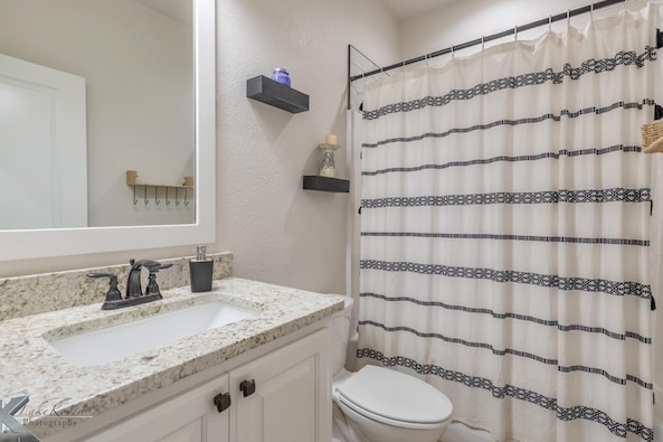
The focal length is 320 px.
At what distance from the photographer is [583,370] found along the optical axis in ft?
4.30

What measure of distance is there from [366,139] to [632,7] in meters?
1.63

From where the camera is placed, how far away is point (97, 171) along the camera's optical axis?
1.00 meters

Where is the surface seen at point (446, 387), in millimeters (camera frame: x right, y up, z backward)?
(597, -860, -1642)

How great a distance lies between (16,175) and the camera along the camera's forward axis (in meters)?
0.84

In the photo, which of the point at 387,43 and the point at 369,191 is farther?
the point at 387,43

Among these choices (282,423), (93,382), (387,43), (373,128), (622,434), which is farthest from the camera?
(387,43)

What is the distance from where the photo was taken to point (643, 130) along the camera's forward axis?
39.8 inches

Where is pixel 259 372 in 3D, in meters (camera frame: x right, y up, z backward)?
(-0.17, -0.35, -0.74)

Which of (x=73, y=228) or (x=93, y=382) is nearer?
(x=93, y=382)

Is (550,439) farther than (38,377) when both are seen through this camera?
Yes

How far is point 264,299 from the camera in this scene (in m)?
0.99

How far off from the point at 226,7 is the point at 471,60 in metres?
1.17

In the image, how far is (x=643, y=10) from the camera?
1.21m

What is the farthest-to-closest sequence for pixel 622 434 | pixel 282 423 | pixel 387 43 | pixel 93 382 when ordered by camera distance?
pixel 387 43, pixel 622 434, pixel 282 423, pixel 93 382

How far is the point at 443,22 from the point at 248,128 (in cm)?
195

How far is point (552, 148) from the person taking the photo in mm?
1360

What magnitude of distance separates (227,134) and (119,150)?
400mm

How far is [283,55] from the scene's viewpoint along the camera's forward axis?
1559 mm

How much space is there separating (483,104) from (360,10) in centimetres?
118

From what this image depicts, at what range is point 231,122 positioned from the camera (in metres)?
1.32

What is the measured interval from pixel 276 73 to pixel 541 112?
47.0 inches

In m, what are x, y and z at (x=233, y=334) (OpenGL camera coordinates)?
(-0.22, -0.25, -0.71)
